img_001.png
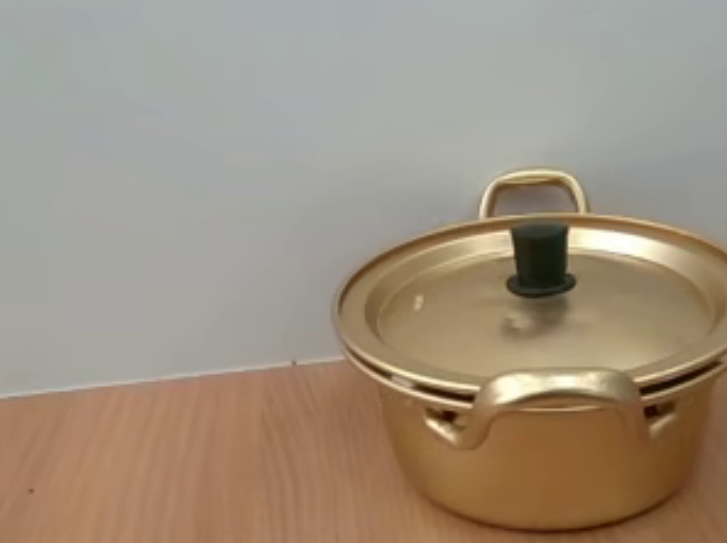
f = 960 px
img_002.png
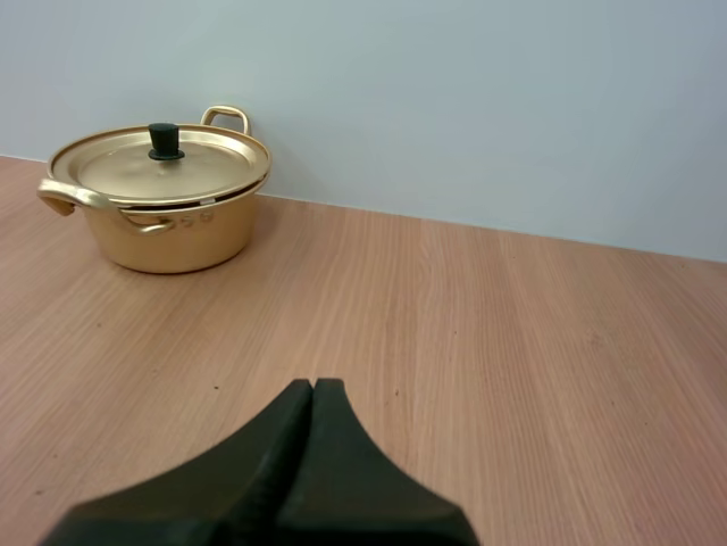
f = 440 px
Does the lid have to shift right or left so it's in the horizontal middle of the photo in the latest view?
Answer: right
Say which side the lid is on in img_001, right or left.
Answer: right
